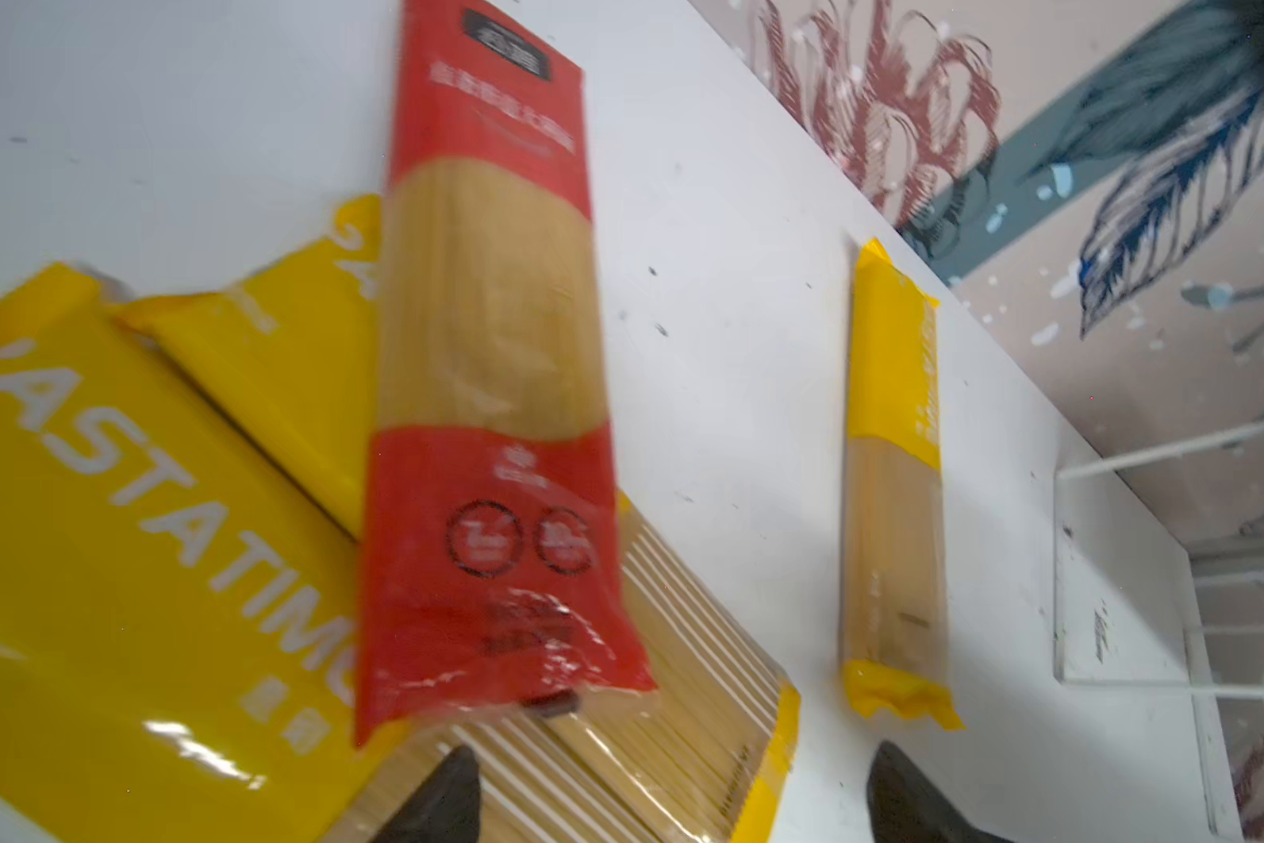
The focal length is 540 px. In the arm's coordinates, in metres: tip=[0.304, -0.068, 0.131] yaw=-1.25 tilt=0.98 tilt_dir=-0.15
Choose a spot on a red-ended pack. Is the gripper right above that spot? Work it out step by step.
Red-ended pack: at (497, 623)
Where the gripper would land: (490, 732)
Error right in the image ≈ -0.011 m
Error up in the image ≈ 0.029 m
Image right, in the arm's axes = (cos(yaw), sin(yaw)) = (cos(-1.25), sin(-1.25)) = (0.315, -0.949)
Image up, in the arm's axes = (-sin(yaw), cos(yaw)) = (0.949, 0.315)
Move = error right × image right + error up × image up = -0.011 × (0.315, -0.949) + 0.029 × (0.949, 0.315) = (0.024, 0.020) m
New position = tip + move = (0.304, -0.068) + (0.024, 0.020) = (0.328, -0.048) m
Length of the move = √(0.024² + 0.020²) = 0.031 m
Lined up (within 0.02 m)? 0.031 ≥ 0.02, so no
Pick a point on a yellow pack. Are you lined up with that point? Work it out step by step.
Yellow pack: at (137, 597)
Where the gripper would land: (490, 732)
Error right in the image ≈ -0.091 m
Error up in the image ≈ 0.033 m
Image right, in the arm's axes = (cos(yaw), sin(yaw)) = (cos(-1.25), sin(-1.25)) = (0.315, -0.949)
Image up, in the arm's axes = (-sin(yaw), cos(yaw)) = (0.949, 0.315)
Move = error right × image right + error up × image up = -0.091 × (0.315, -0.949) + 0.033 × (0.949, 0.315) = (0.003, 0.097) m
New position = tip + move = (0.304, -0.068) + (0.003, 0.097) = (0.307, 0.029) m
Length of the move = √(0.003² + 0.097²) = 0.097 m
Lined up (within 0.02 m)? 0.097 ≥ 0.02, so no
